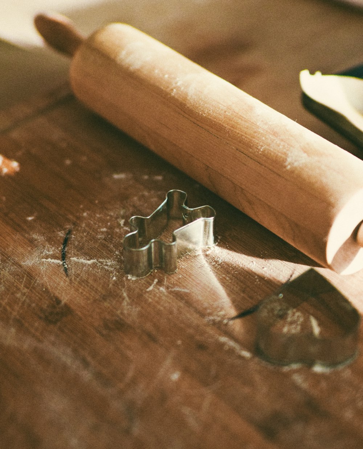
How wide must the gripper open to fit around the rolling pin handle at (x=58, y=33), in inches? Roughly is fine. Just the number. 1
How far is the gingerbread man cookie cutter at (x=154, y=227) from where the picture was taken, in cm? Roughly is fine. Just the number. 41
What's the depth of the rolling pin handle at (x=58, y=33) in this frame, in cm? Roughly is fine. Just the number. 51
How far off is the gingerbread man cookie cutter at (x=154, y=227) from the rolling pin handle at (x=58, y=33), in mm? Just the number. 195
